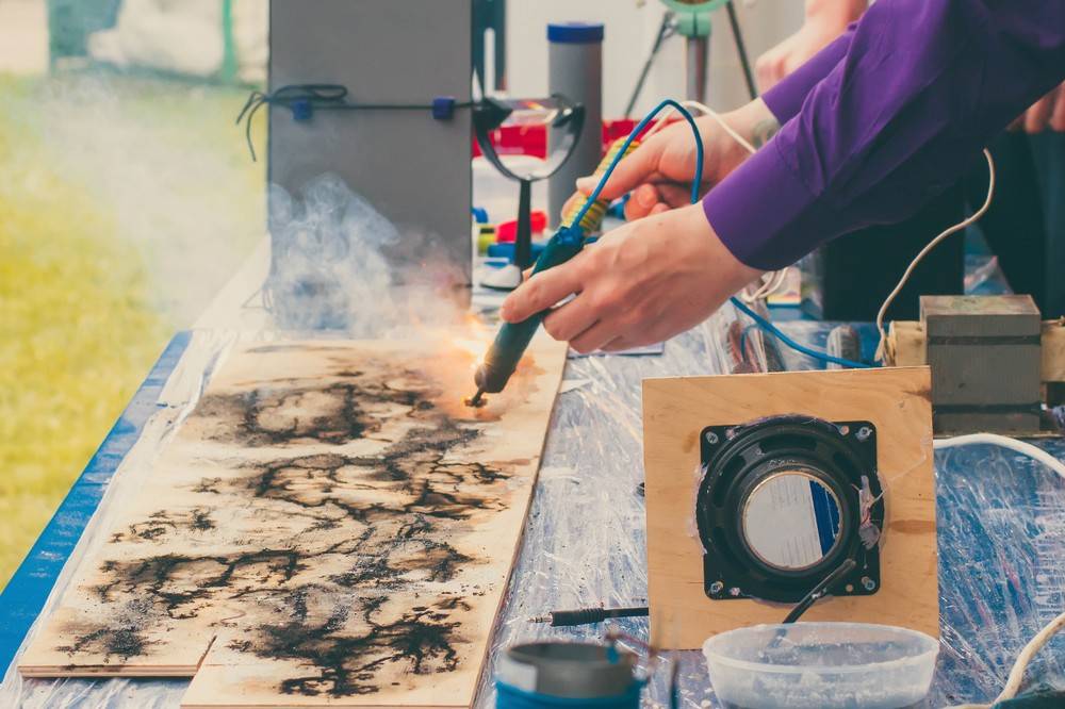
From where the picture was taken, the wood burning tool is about 5 ft away.
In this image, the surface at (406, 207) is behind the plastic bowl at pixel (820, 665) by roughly 2 ft.
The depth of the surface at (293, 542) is 4 ft.
